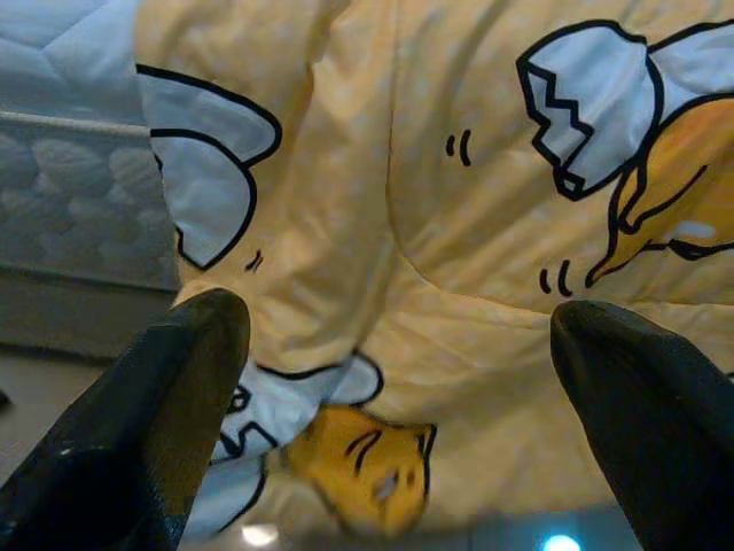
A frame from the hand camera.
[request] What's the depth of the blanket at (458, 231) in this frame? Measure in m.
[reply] 0.367 m.
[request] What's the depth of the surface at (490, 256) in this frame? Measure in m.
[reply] 0.365 m.
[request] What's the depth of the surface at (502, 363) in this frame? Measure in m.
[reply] 0.373 m.
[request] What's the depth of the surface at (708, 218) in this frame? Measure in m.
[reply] 0.333 m.
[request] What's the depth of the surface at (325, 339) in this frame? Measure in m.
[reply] 0.378 m.
